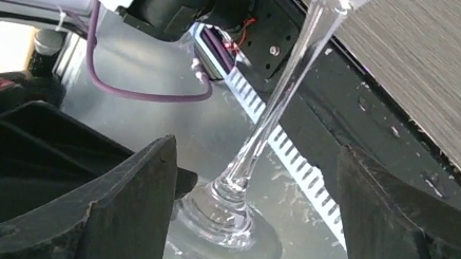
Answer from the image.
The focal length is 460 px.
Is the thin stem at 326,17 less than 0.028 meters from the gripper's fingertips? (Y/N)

N

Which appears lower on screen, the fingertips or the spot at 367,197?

the spot at 367,197

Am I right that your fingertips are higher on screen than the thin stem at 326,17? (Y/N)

N

